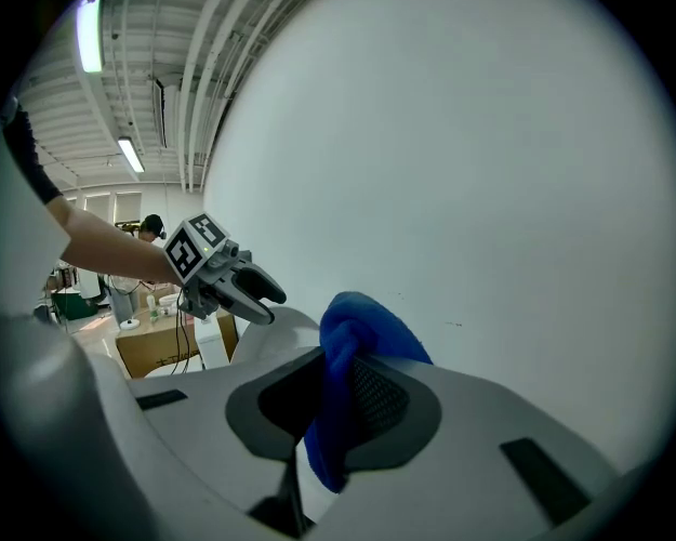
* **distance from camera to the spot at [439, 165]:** 146 mm.
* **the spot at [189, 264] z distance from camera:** 179 mm.
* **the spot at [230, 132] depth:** 932 mm.
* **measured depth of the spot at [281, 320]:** 286 mm.
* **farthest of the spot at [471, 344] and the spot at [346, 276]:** The spot at [346, 276].
